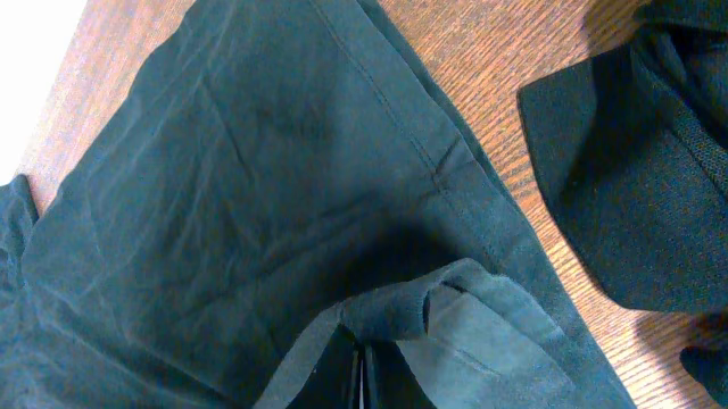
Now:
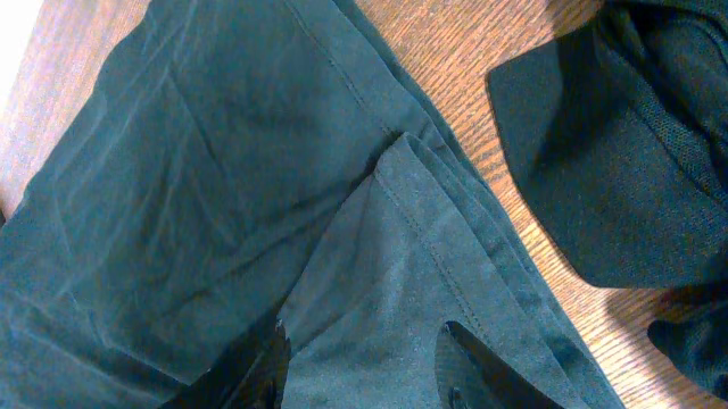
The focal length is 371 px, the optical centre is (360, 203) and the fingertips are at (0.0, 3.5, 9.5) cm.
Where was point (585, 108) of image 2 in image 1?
[620, 128]
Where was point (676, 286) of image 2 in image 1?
[711, 313]
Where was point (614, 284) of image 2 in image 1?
[645, 307]
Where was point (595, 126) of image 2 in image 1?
[631, 147]
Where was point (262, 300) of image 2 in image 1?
[284, 305]
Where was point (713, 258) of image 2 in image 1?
out of view
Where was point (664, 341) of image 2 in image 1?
[698, 368]
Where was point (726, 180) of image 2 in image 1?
out of view
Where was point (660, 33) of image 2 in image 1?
[702, 57]
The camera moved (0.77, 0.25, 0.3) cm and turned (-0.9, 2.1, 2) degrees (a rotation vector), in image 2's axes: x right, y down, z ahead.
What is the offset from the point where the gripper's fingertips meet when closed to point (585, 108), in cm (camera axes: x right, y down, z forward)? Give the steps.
Match in image 1: (620, 128)
Lens distortion: small, but the point shifts too little to triangulate reliably
Depth ≈ 14.9 cm
Right of the camera = (x - centre x) · depth / focal length = (585 - 360) · 14.9 / 371 = 9.0 cm
Down from the camera = (y - centre y) · depth / focal length = (108 - 203) · 14.9 / 371 = -3.8 cm
From the fingertips = (right, down, depth) - fingertips = (9.0, -3.8, 14.9) - (0.0, 3.5, 9.5) = (9.0, -7.3, 5.4) cm
Is that point where the fingertips would close? no
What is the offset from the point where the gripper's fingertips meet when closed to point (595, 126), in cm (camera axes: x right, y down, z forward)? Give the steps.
Match in image 1: (631, 147)
Lens distortion: small, but the point shifts too little to triangulate reliably
Depth ≈ 14.2 cm
Right of the camera = (x - centre x) · depth / focal length = (595 - 360) · 14.2 / 371 = 9.0 cm
Down from the camera = (y - centre y) · depth / focal length = (126 - 203) · 14.2 / 371 = -2.9 cm
From the fingertips = (right, down, depth) - fingertips = (9.0, -2.9, 14.2) - (0.0, 3.5, 9.5) = (9.0, -6.4, 4.7) cm
Is that point where the fingertips would close? no
